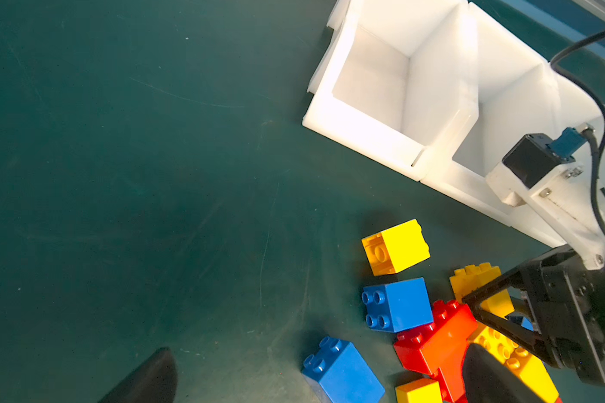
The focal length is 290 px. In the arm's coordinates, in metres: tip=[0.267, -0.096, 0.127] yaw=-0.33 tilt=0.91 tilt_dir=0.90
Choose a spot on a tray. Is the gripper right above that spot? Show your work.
Tray: pixel (367, 139)
Where the gripper would land: (251, 317)
Offset right in the image ≈ 0.083 m
Offset up in the image ≈ 0.130 m
Image right, in the arm's axes = (cos(yaw), sin(yaw)) = (cos(-0.33), sin(-0.33)) = (0.946, -0.324)
Image up, in the arm's axes = (-sin(yaw), cos(yaw)) = (0.324, 0.946)
Move = offset right · image right + offset up · image up = 0.083 · (0.946, -0.324) + 0.130 · (0.324, 0.946) = (0.121, 0.096) m
Goal = tip + move = (0.267, -0.096) + (0.121, 0.096) = (0.388, 0.000) m
Length of the move = √(0.121² + 0.096²) = 0.154 m
Lined up (within 0.02 m)? 0.154 ≥ 0.02, so no
